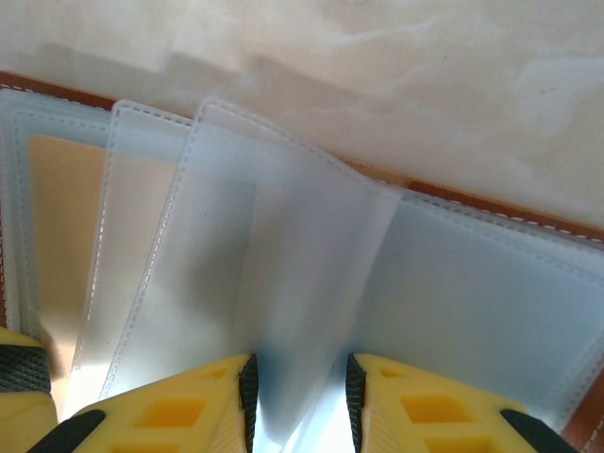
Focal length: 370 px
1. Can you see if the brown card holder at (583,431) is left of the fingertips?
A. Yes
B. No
B.
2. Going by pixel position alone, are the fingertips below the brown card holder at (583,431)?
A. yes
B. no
B.
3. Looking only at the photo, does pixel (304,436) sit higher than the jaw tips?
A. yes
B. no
B.
